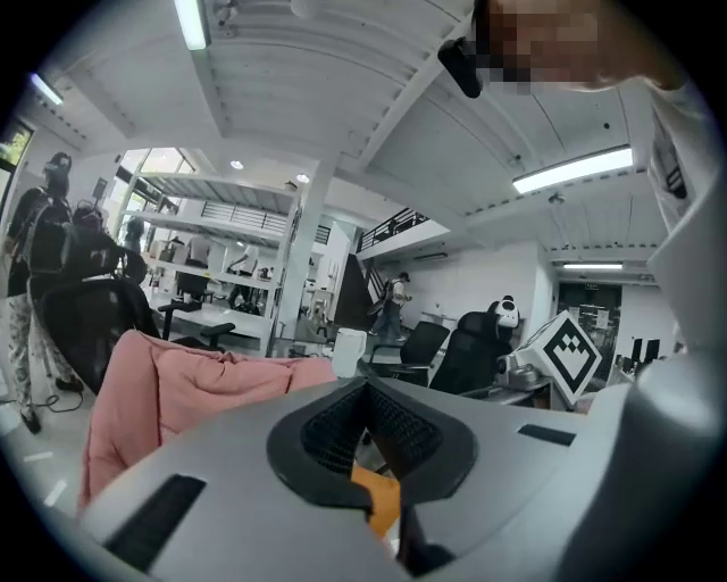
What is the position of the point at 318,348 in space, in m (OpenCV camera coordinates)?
(-0.330, 0.425, 1.224)

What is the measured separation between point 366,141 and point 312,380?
7.552 feet

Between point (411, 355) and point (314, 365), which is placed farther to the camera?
point (411, 355)

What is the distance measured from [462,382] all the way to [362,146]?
2.492 metres

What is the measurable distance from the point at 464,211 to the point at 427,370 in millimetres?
2576

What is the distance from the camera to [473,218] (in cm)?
243.0

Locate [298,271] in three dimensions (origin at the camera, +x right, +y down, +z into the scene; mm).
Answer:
(-713, -225, 1820)

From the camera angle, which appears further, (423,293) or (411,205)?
(423,293)

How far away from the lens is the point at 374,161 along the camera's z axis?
75.15 inches

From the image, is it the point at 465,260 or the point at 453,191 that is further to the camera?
the point at 465,260

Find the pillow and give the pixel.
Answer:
[381,500]

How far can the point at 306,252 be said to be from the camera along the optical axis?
1.847 m

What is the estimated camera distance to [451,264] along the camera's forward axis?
3.943 meters

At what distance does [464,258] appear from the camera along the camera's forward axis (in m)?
3.645

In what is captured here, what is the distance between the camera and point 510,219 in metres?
2.112

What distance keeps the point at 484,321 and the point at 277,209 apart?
7.000 feet

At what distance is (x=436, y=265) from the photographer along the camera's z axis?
171.25 inches

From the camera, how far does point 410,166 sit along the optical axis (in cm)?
185.4
